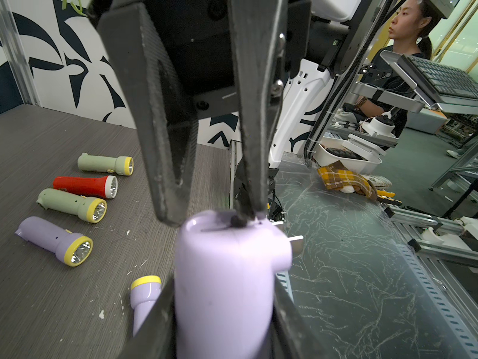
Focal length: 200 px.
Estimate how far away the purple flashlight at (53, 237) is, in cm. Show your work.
True size ≈ 12.1 cm
Endpoints: (23, 220), (87, 256)
Apparent size = sqrt((87 - 23)^2 + (256 - 220)^2) = 73 px
Depth = focal length * true size / apparent size = 200 * 12.1 / 73 = 33.2 cm
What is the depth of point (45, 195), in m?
0.392
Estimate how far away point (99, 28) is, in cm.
7.8
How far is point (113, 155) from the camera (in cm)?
58.1
